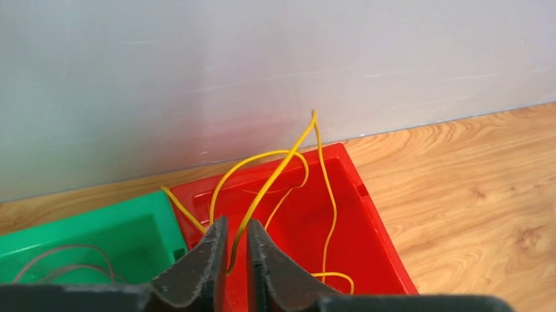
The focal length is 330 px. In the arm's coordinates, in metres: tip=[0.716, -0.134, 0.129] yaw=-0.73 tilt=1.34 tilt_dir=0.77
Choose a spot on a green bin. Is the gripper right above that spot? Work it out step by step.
Green bin: pixel (131, 228)
Spot straight below the gripper: (198, 269)
Offset right in the picture ~ -0.047 m
Offset up in the picture ~ 0.005 m
Picture right, in the arm's axes = (cos(yaw), sin(yaw)) = (cos(-0.73), sin(-0.73)) = (0.745, -0.667)
Picture up, in the arm's axes = (-sin(yaw), cos(yaw)) = (0.667, 0.745)
Move = offset right * picture right + offset up * picture up = -0.047 * (0.745, -0.667) + 0.005 * (0.667, 0.745) = (-0.032, 0.035) m
Target = tip + move = (0.716, -0.134) + (-0.032, 0.035) = (0.684, -0.099) m
Distance to move = sqrt((-0.032)**2 + 0.035**2) = 0.047 m
Lined up (within 0.02 m)? 0.047 >= 0.02, so no
